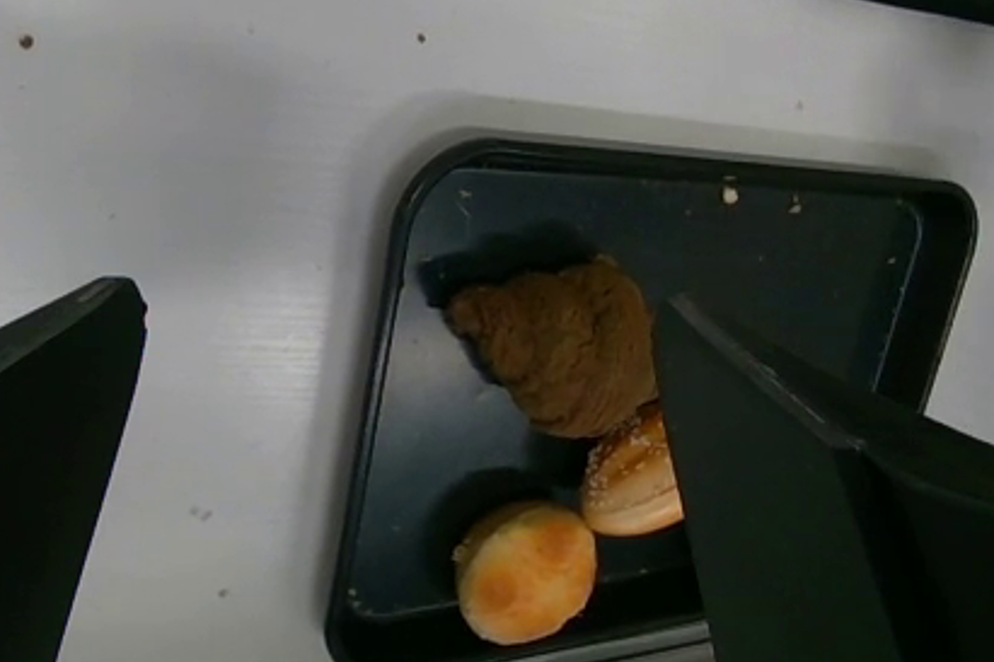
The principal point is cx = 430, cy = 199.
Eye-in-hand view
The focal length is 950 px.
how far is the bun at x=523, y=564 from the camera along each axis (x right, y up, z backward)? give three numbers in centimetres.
(4.0, -15.5, -40.3)

